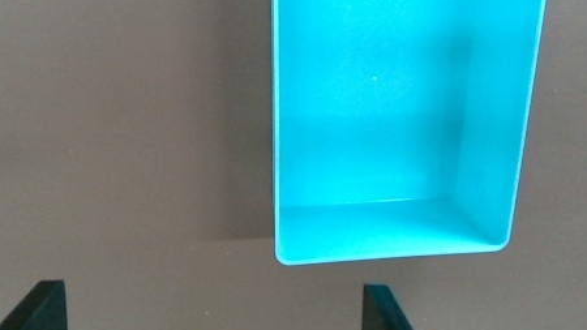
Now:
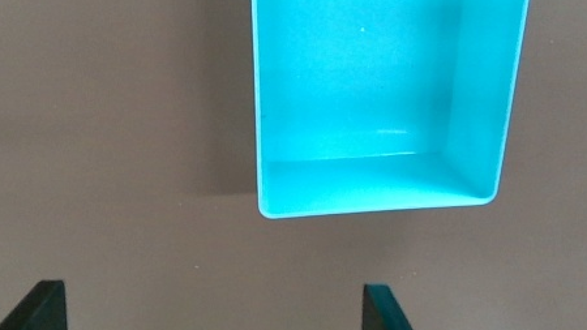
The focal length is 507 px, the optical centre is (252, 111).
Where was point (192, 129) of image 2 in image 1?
[208, 174]
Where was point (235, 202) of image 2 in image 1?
[248, 248]
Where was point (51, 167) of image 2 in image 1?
[67, 210]
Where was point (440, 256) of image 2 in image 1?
[452, 303]
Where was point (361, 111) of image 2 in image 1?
[375, 157]
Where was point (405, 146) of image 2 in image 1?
[416, 192]
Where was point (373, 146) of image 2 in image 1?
[386, 192]
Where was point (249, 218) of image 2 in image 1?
[262, 265]
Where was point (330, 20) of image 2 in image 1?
[345, 68]
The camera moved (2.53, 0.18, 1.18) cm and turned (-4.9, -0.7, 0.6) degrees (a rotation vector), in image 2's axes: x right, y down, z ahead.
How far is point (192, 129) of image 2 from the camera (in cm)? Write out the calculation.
Same point in image 1: (208, 174)
Lens distortion: small
Without the rotation = (208, 174) rotated by (4.9, 0.7, -0.6) degrees = (215, 131)
Parallax in x = 215 - 192 = 23 px
Pixels from centre = 215 - 252 = -37 px
Depth = (focal length · move right - pixels from centre · move ahead) / parallax = (507 · 2.53 - (-37) · 1.18) / 23 = (1282.71 - (-43.66)) / 23 = 1326.37 / 23 = 57.7 cm
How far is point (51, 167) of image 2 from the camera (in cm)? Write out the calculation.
Same point in image 1: (67, 210)
Lens distortion: small
Without the rotation = (67, 210) rotated by (4.9, 0.7, -0.6) degrees = (77, 167)
Parallax in x = 77 - 51 = 26 px
Pixels from centre = 77 - 252 = -175 px
Depth = (focal length · move right - pixels from centre · move ahead) / parallax = (507 · 2.53 - (-175) · 1.18) / 26 = (1282.71 - (-206.5)) / 26 = 1489.21 / 26 = 57.3 cm
